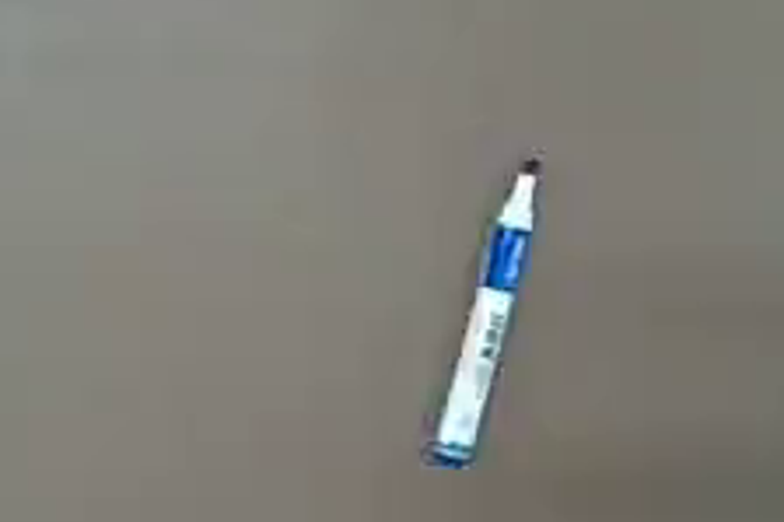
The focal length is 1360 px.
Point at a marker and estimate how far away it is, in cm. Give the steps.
Position in the image: (488, 327)
Edges: (448, 464), (532, 160)
Size in the image = √((532 - 448)² + (464 - 160)²) = 315 px
True size ≈ 13.7 cm
Distance from the camera = focal length × true size / size in the image = 1360 × 13.7 / 315 = 59.1 cm
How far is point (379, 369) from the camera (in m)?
0.603
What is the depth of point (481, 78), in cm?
58.5
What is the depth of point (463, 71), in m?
0.585
